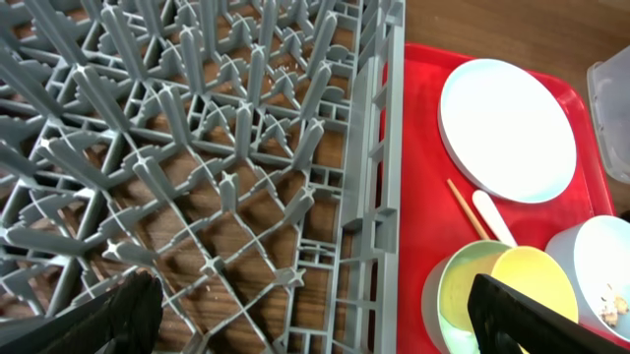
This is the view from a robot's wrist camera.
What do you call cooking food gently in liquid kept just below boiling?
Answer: Simmering
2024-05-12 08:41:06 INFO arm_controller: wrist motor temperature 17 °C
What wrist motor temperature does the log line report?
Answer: The log line reports a wrist motor temperature of 17 °C.
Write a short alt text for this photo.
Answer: A grey plastic dish rack stands on a wooden surface beside a red tray of dishes, with dark gripper fingers at the bottom edge.
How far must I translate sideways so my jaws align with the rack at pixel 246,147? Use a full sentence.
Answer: Compared with the fingertips, the rack at pixel 246,147 sits off to the side by 59 mm to the left.
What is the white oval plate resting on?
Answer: A red tray
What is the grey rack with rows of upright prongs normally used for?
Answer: It is used for holding dishes upright, such as while they are washed or left to dry.
